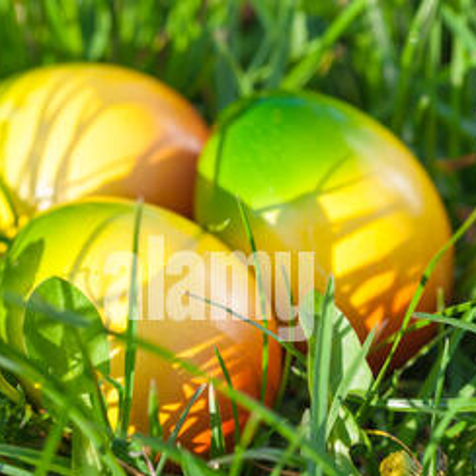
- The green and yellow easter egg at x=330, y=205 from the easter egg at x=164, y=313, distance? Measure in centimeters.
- 4.0cm
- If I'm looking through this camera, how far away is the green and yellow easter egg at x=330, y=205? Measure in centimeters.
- 22.2cm
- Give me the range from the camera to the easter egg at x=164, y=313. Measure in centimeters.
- 20.6cm
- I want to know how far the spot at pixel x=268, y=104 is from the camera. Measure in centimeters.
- 23.8cm
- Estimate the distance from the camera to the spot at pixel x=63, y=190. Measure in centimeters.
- 23.7cm
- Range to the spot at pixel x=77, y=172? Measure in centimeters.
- 23.7cm
